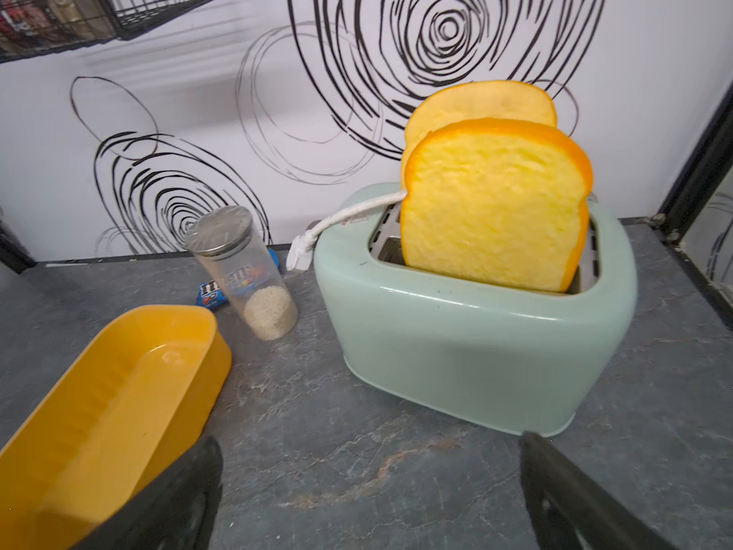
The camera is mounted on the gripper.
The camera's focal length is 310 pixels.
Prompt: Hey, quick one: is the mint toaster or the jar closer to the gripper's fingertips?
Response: the mint toaster

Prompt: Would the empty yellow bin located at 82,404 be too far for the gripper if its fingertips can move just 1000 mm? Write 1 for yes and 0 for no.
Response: 0

